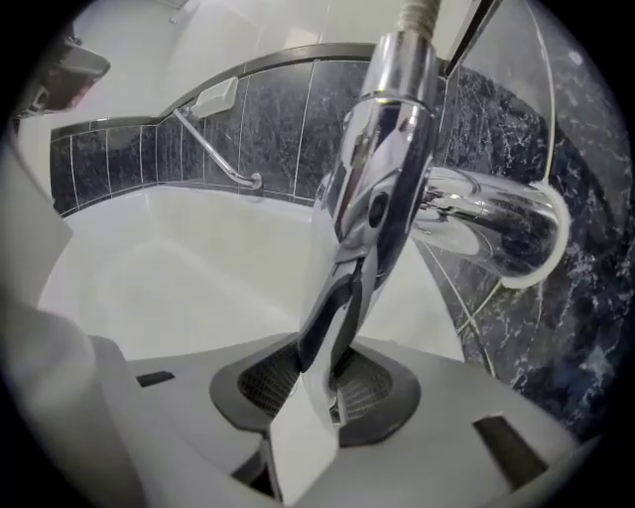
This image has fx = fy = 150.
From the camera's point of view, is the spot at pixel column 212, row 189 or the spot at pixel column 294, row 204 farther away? The spot at pixel column 212, row 189.
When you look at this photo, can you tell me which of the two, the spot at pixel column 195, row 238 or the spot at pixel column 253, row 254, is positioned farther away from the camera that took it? The spot at pixel column 195, row 238.
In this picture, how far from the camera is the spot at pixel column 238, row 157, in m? 0.421 meters.
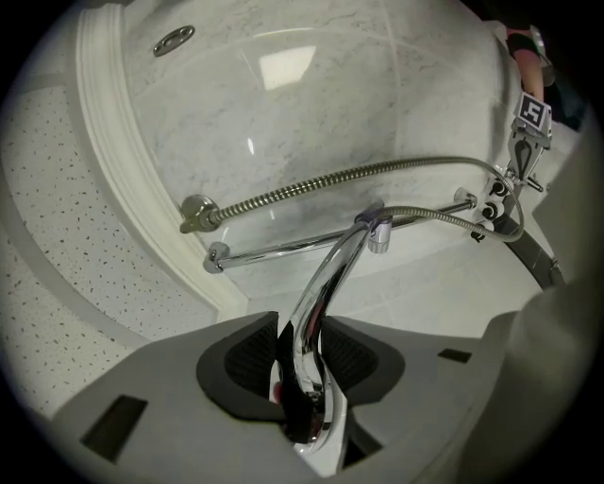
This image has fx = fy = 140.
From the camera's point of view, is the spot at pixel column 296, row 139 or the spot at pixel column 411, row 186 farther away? The spot at pixel column 411, row 186.
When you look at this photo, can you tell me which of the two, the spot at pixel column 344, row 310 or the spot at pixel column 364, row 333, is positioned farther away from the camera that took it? The spot at pixel column 344, row 310.
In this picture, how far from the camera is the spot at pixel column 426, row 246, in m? 0.382 meters.
